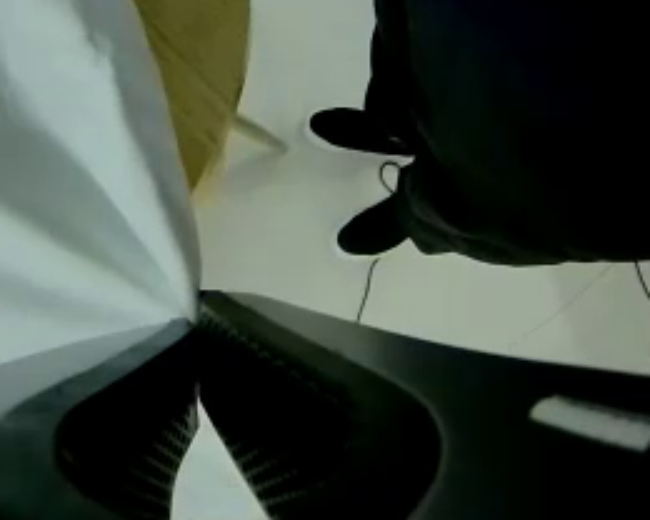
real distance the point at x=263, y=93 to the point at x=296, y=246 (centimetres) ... 40.3
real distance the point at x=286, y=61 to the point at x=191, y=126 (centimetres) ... 82.6
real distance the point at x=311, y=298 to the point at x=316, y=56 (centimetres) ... 62.4
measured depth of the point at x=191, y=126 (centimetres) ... 21.4
